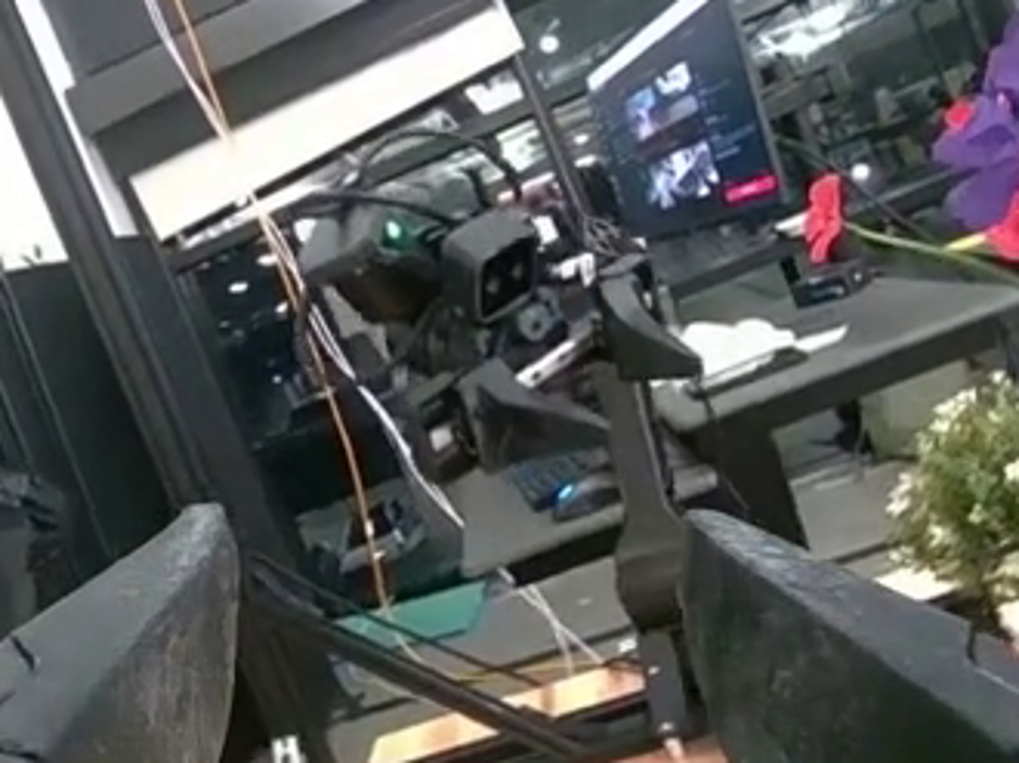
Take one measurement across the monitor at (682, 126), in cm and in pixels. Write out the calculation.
Real size ≈ 30.4 cm
Edges: (657, 19), (705, 226)
Apparent size = √((705 − 657)² + (226 − 19)²) = 212 px
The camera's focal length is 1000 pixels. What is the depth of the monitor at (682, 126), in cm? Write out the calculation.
Distance from the camera = focal length × real size ÷ apparent size = 1000 × 30.4 ÷ 212 = 143.4 cm
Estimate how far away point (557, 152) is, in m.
3.692
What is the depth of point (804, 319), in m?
1.528
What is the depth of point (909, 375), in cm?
122.4
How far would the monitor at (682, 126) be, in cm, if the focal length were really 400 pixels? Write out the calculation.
Distance from the camera = focal length × real size ÷ apparent size = 400 × 30.4 ÷ 212 = 57.4 cm
